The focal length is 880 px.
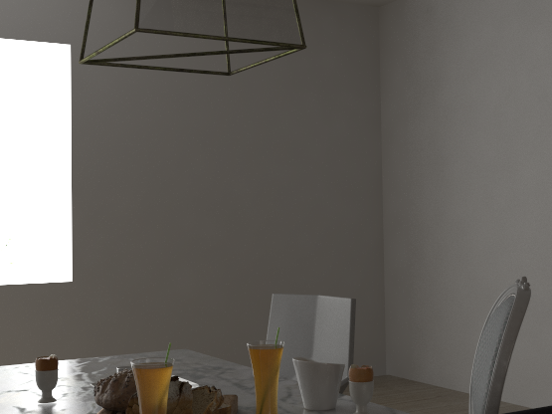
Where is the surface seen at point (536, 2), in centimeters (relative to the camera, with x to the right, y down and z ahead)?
(134, -105, 446)

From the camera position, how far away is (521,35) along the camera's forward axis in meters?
4.56

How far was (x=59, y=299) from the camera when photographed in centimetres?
468

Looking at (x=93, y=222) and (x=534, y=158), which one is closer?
(x=534, y=158)

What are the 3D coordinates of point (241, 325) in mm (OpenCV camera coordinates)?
(-201, 693, 5173)

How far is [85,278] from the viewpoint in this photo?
4.75 m

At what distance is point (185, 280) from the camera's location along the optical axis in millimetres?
5016

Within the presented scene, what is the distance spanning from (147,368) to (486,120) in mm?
3717

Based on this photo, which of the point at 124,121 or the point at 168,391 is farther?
the point at 124,121

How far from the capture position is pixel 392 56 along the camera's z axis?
18.3 ft

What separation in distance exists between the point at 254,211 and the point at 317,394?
136 inches

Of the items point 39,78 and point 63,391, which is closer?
point 63,391

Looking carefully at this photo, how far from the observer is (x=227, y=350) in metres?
5.12

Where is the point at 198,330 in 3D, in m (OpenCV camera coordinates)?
(-0.44, 0.70, 5.04)

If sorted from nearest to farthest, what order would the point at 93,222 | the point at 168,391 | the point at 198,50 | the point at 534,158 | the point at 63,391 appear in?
1. the point at 168,391
2. the point at 63,391
3. the point at 534,158
4. the point at 93,222
5. the point at 198,50

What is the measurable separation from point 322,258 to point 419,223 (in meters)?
0.63

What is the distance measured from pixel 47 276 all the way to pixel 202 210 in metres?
0.95

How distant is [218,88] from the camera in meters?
5.14

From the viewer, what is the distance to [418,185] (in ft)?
17.5

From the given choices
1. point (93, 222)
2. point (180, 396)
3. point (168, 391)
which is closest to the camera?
point (168, 391)

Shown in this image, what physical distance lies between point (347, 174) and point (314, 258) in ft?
1.89

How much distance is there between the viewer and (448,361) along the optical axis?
5.11 metres

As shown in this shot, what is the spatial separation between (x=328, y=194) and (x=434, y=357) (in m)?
1.18
